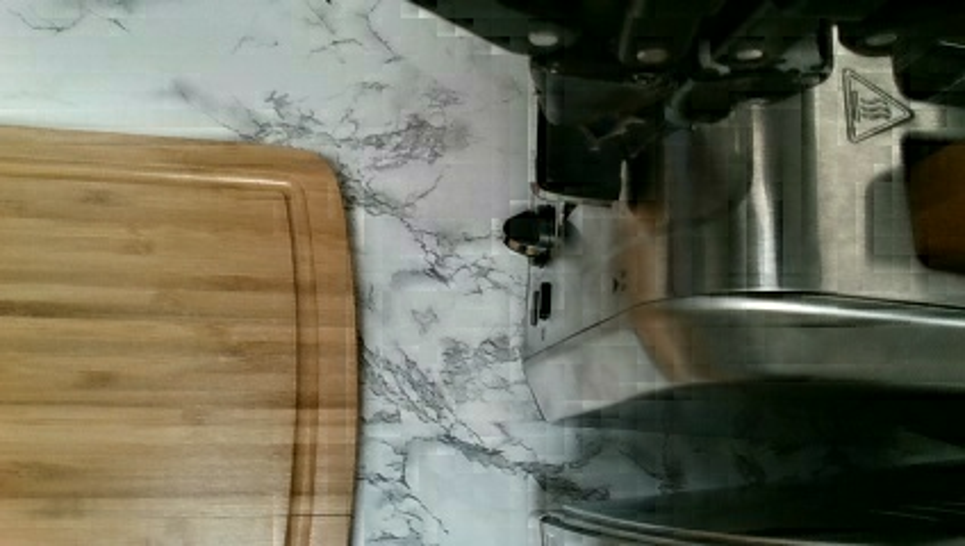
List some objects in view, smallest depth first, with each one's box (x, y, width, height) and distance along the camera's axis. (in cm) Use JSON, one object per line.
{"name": "shiny metal object", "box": [526, 48, 439, 373], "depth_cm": 18.4}
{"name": "wooden cutting board", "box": [0, 127, 357, 419], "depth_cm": 30.7}

